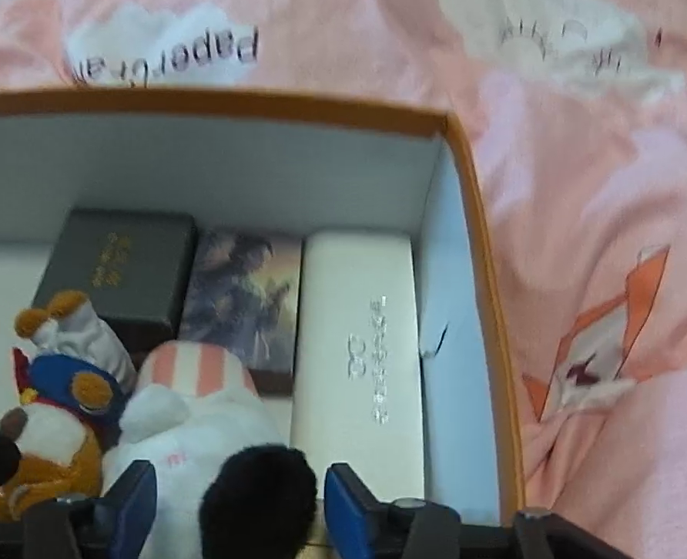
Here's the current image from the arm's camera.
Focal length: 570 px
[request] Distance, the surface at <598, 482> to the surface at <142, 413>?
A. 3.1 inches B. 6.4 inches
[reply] B.
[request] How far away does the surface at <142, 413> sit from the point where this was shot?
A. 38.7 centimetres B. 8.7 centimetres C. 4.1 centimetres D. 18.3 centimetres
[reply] D.
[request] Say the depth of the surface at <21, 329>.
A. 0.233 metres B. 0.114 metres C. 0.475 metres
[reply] A.
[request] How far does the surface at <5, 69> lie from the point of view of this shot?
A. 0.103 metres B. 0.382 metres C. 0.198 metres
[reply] B.
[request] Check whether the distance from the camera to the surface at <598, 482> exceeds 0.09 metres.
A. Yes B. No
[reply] A.
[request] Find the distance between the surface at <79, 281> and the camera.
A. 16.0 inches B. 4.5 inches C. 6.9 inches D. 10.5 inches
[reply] D.
